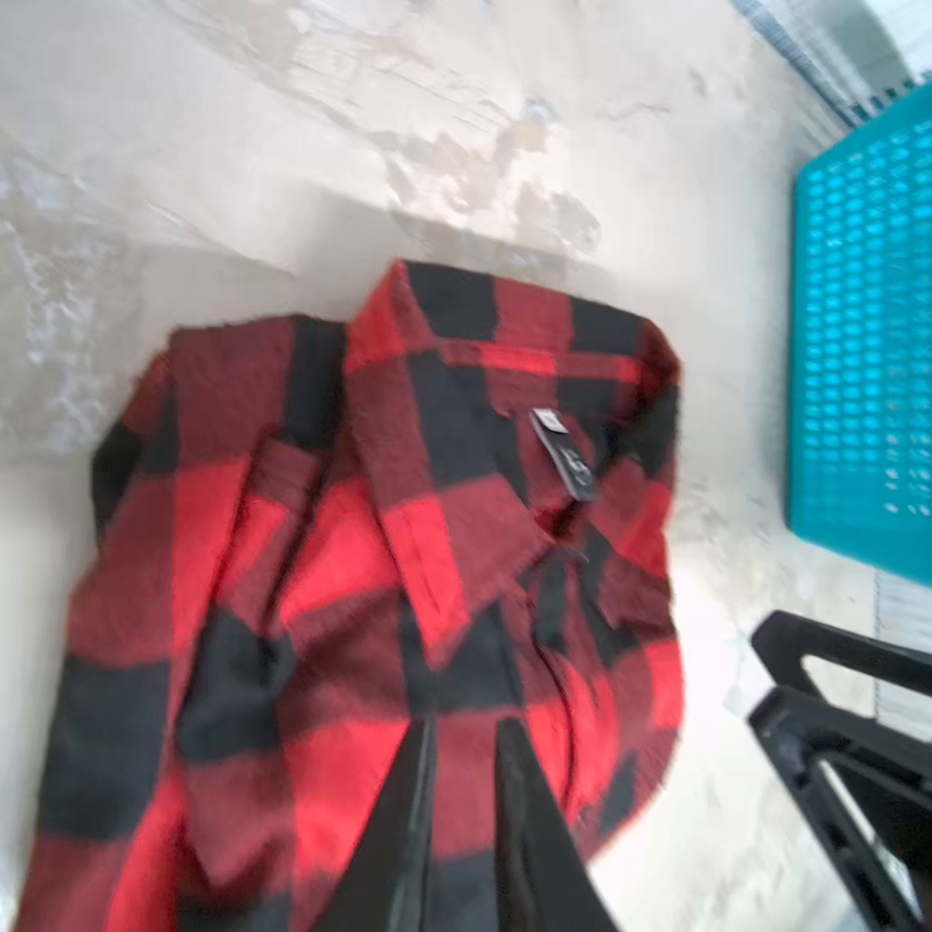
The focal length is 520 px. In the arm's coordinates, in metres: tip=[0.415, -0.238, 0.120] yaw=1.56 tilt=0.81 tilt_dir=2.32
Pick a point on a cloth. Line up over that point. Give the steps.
Cloth: pixel (352, 571)
Going straight down, the gripper lands at: (304, 647)
Error right in the image ~ 0.010 m
Error up in the image ~ 0.021 m
Image right, in the arm's axes = (cos(yaw), sin(yaw)) = (cos(1.56), sin(1.56)) = (0.011, 1.000)
Image up, in the arm's axes = (-sin(yaw), cos(yaw)) = (-1.000, 0.011)
Move = error right * image right + error up * image up = 0.010 * (0.011, 1.000) + 0.021 * (-1.000, 0.011) = (-0.021, 0.010) m
New position = tip + move = (0.415, -0.238) + (-0.021, 0.010) = (0.394, -0.228) m
Length of the move = sqrt((-0.021)**2 + 0.010**2) = 0.023 m
Lined up already (within 0.02 m)? 0.023 >= 0.02, so no
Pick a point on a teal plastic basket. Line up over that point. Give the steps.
Teal plastic basket: pixel (907, 325)
Going straight down, the gripper lands at: (304, 647)
Error right in the image ~ 0.375 m
Error up in the image ~ 0.142 m
Image right, in the arm's axes = (cos(yaw), sin(yaw)) = (cos(1.56), sin(1.56)) = (0.011, 1.000)
Image up, in the arm's axes = (-sin(yaw), cos(yaw)) = (-1.000, 0.011)
Move = error right * image right + error up * image up = 0.375 * (0.011, 1.000) + 0.142 * (-1.000, 0.011) = (-0.138, 0.377) m
New position = tip + move = (0.415, -0.238) + (-0.138, 0.377) = (0.277, 0.139) m
Length of the move = sqrt((-0.138)**2 + 0.377**2) = 0.401 m
Lined up already (within 0.02 m)? 0.401 >= 0.02, so no
